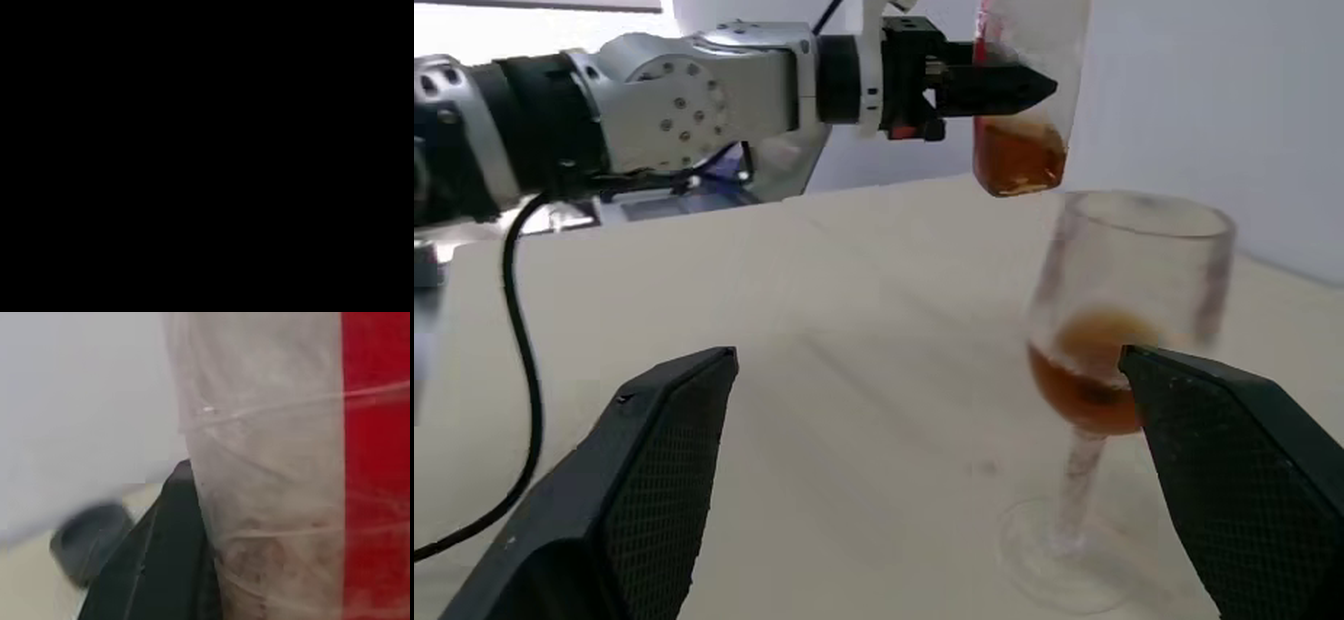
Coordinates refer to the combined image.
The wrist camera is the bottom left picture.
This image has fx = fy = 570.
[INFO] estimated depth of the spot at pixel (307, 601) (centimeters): 6.4
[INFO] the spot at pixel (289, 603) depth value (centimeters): 6.5
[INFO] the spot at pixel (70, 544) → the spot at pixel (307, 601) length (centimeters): 43.8
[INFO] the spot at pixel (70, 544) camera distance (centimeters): 48.4
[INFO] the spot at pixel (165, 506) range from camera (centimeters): 7.2
